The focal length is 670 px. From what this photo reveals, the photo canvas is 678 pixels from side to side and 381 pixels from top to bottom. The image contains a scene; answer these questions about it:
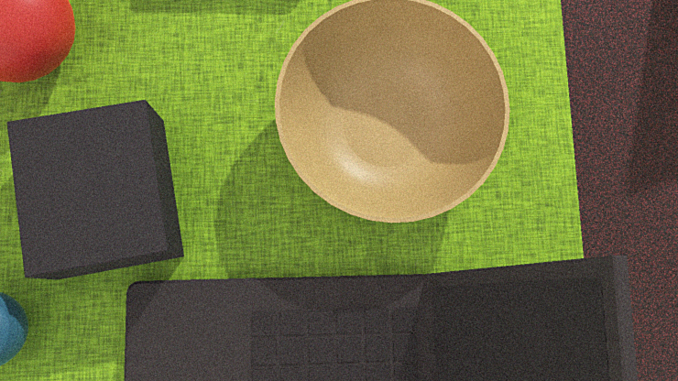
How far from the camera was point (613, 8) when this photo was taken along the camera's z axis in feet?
4.382

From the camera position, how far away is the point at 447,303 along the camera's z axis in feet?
1.417

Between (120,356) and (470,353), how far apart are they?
0.770 feet

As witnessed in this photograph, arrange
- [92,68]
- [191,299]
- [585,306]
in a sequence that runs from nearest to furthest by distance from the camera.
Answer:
[585,306] < [191,299] < [92,68]

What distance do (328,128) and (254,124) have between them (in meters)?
0.054

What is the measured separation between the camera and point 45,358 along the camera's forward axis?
1.509ft

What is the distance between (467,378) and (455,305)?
0.147ft

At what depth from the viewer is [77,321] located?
0.464 m

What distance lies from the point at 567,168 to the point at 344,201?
0.568 ft

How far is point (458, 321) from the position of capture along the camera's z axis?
16.43 inches

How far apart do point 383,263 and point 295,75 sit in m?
0.144

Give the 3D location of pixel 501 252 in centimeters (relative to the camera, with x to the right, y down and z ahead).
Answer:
(11.7, 4.4, 48.0)

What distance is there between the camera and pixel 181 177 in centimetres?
48.2

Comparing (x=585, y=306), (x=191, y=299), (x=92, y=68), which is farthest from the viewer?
(x=92, y=68)

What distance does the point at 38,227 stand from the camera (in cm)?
42.0

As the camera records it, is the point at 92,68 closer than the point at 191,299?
No

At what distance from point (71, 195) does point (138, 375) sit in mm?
125

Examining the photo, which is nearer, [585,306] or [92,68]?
[585,306]

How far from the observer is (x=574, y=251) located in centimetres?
48.2

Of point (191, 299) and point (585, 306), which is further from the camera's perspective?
point (191, 299)

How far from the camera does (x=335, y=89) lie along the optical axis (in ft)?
1.599

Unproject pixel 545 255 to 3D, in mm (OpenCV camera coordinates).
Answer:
(149, 47, 481)

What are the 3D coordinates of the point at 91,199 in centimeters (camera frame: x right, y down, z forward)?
(-15.4, 0.5, 42.4)
